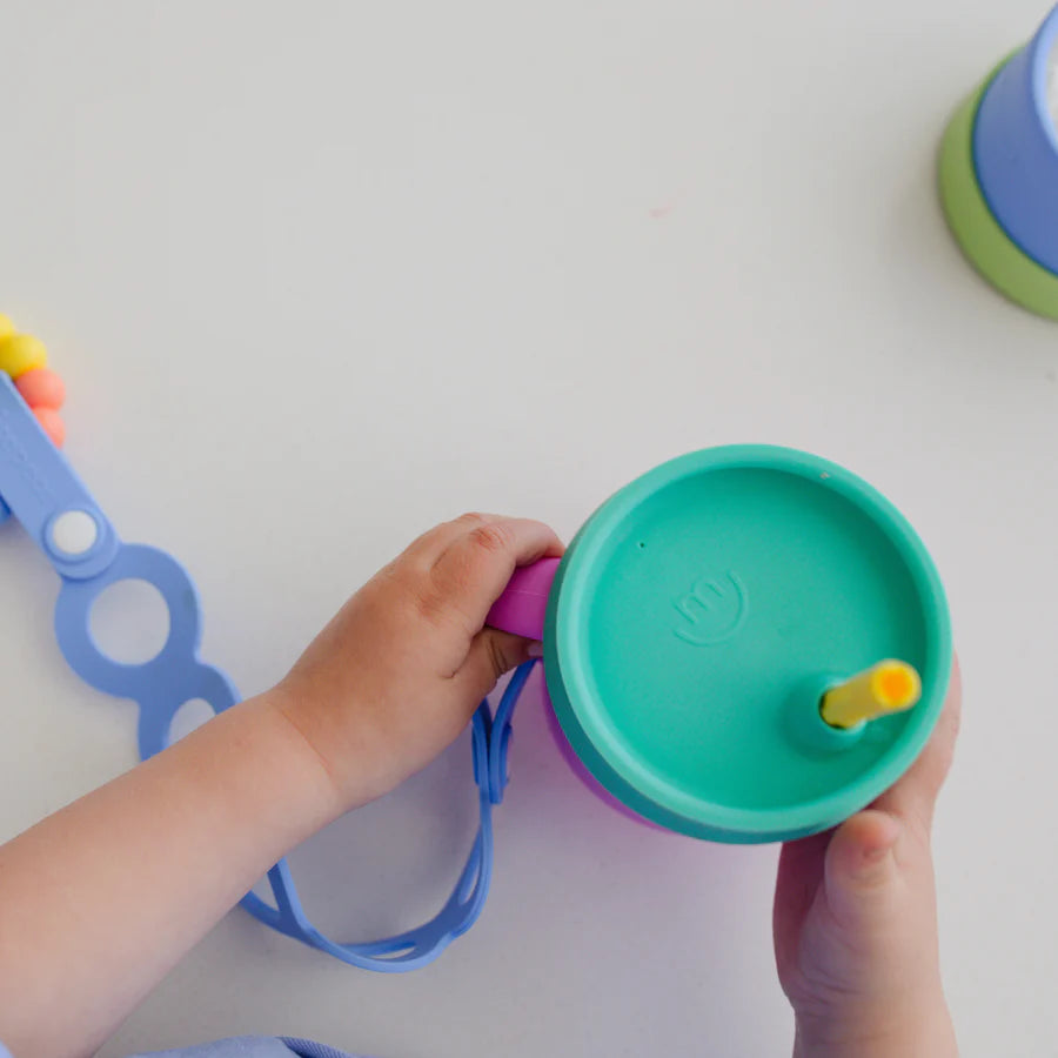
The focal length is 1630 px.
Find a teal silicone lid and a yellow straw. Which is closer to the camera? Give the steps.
Teal silicone lid: at (742, 643), depth ≈ 37.0 cm
Yellow straw: at (872, 695), depth ≈ 33.3 cm
Comparison: 33.3 < 37.0
Closer: yellow straw
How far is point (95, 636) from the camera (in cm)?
44.2
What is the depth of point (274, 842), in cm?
39.5
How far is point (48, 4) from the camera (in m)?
0.480
